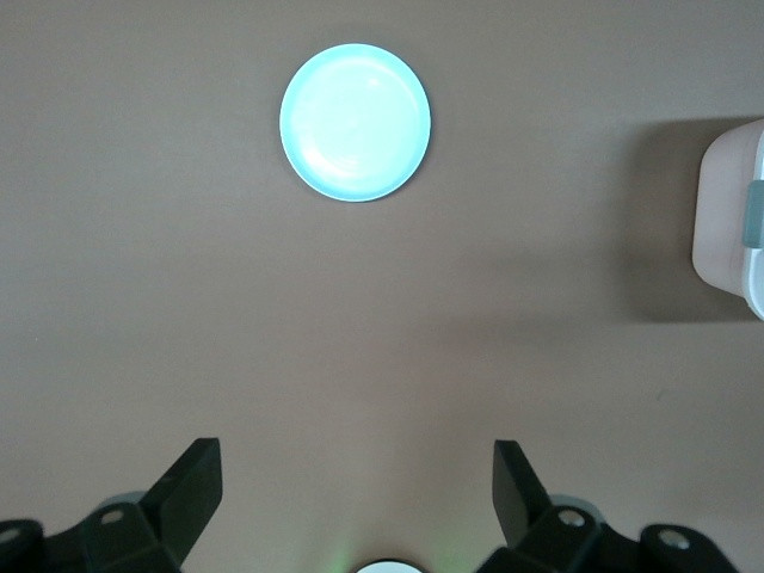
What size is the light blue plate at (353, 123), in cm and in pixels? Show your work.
Actual size: about 18.7 cm
Opposite edges: (300, 68), (410, 178)
Apparent size = sqrt((410 - 300)^2 + (178 - 68)^2) = 156 px
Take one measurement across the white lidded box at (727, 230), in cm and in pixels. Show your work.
Actual size: about 18.4 cm
Opposite edges: (727, 131), (727, 291)
Apparent size = 291 - 131 = 160 px
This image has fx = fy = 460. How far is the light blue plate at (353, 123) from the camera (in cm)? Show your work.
Depth = focal length * actual size / apparent size = 460 * 18.7 / 156 = 55.1 cm
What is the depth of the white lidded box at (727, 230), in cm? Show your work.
Depth = focal length * actual size / apparent size = 460 * 18.4 / 160 = 52.9 cm
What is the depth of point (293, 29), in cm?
56.3
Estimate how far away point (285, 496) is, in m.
0.68
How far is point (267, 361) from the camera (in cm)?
64.4
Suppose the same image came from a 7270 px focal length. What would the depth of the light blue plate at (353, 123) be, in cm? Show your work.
Depth = focal length * actual size / apparent size = 7270 * 18.7 / 156 = 871.5 cm
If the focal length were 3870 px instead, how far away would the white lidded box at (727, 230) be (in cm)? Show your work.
Depth = focal length * actual size / apparent size = 3870 * 18.4 / 160 = 445.1 cm
